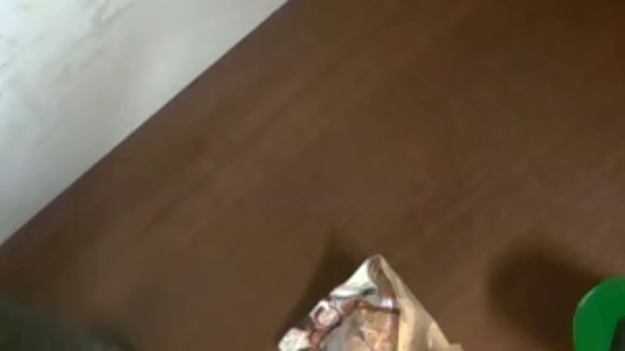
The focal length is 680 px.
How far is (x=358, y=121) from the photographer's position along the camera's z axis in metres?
0.607

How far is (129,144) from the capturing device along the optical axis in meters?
0.704

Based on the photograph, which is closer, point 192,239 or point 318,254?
point 318,254

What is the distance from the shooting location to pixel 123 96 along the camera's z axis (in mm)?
662

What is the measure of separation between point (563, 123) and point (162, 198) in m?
0.370

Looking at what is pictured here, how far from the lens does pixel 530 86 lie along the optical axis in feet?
1.824

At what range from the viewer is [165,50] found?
64.5cm

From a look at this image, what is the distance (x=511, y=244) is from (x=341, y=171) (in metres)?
0.154

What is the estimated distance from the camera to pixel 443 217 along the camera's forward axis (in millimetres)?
550

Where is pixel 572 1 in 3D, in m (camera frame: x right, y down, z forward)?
(0.215, -0.146, 0.564)

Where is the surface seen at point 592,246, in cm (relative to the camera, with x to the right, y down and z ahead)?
(19.9, 4.9, 50.2)

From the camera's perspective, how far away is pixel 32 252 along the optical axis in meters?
0.709

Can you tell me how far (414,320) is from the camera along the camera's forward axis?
48.7cm

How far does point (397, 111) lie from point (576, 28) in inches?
6.28

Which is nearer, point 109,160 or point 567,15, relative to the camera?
point 567,15

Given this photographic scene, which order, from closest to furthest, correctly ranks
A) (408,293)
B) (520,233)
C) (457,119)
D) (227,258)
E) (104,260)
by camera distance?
(408,293)
(520,233)
(457,119)
(227,258)
(104,260)

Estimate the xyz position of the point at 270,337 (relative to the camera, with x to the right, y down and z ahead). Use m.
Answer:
(-0.036, 0.133, 0.574)

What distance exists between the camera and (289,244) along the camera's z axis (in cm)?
59.5

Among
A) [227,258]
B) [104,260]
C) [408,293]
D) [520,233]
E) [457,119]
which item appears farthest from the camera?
[104,260]

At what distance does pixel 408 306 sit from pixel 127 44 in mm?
345

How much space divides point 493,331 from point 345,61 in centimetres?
26.9

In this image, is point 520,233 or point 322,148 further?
point 322,148

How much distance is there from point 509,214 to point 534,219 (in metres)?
0.018
